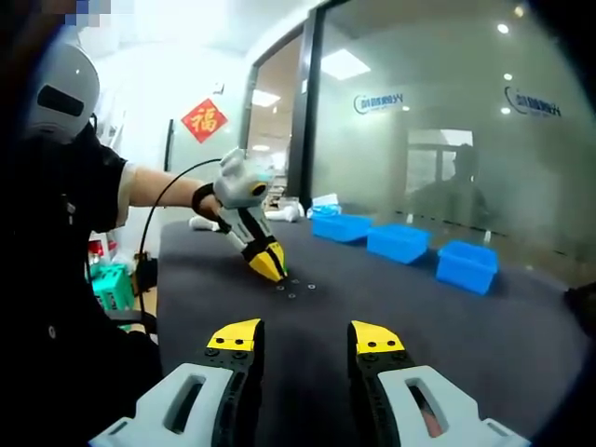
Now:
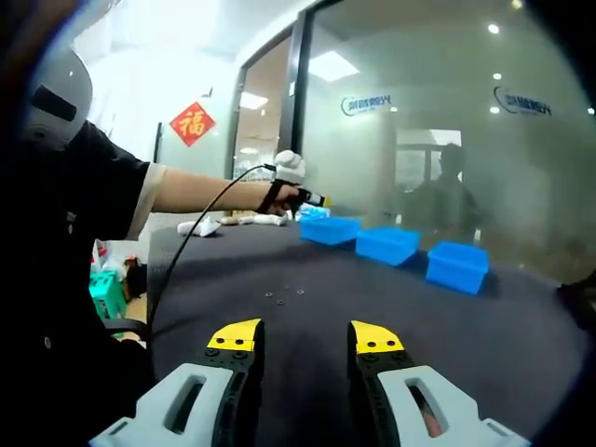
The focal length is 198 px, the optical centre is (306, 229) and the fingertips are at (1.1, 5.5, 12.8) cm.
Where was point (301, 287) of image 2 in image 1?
[312, 282]
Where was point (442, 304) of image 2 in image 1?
[451, 304]
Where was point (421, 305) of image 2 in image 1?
[430, 304]
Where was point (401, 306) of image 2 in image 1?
[410, 304]
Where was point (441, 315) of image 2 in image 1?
[449, 314]
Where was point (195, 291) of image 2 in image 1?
[204, 286]
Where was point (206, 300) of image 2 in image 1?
[215, 295]
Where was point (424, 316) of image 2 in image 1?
[432, 314]
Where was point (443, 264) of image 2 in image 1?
[453, 264]
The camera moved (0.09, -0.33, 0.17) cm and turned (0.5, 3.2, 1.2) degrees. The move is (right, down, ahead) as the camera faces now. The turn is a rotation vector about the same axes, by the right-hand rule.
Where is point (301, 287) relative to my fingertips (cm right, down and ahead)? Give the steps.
Match in image 1: (312, 282)
Lens distortion: small
Corrected for the turn = (312, 282) rotated by (-0.5, -3.2, -1.2) degrees = (302, 284)
Parallax in y = 284 - 287 = -3 px, too small to triangulate
Depth by eye: about 28.0 cm
Right of the camera: about -0.8 cm
Down from the camera: about 8.4 cm
From the fingertips = (right, down, depth) - fingertips = (-0.8, 8.4, 28.0) - (1.1, 5.5, 12.8) = (-1.9, 2.9, 15.2) cm
If I closed now, would that point be between the fingertips? no
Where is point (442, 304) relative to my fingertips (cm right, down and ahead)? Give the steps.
Match in image 1: (451, 304)
Lens distortion: too large to triangulate
Depth by eye: about 21.9 cm
Right of the camera: about 19.5 cm
Down from the camera: about 10.8 cm
From the fingertips = (right, down, depth) - fingertips = (19.5, 10.8, 21.9) - (1.1, 5.5, 12.8) = (18.4, 5.3, 9.1) cm
If I closed now, would that point be between the fingertips? no
